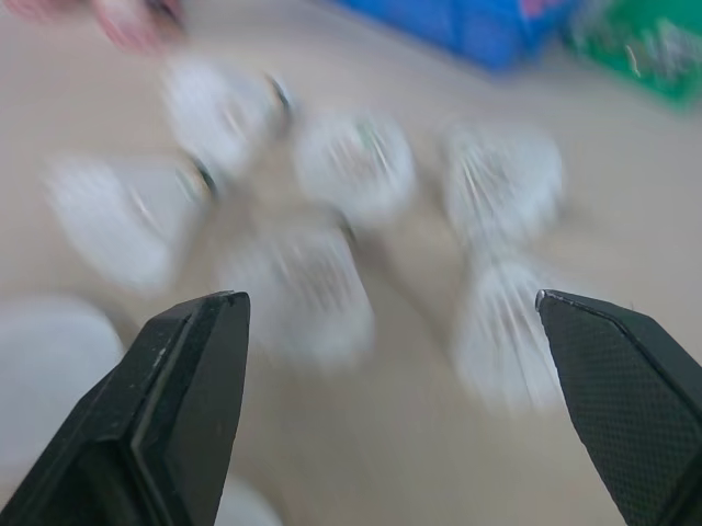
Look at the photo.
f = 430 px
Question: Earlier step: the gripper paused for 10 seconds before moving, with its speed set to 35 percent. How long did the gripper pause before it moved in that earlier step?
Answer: It paused for 10 seconds.

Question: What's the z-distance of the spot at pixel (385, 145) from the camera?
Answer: The spot at pixel (385, 145) sits about 24.3 centimetres away.

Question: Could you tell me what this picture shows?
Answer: A blurry view between two dark gripper fingers shows several white shuttlecock-like objects scattered on a pale surface, with blue and green items near the top edge.

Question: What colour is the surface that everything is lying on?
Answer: Beige or light tan

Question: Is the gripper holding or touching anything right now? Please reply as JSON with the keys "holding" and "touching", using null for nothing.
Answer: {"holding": null, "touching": null}

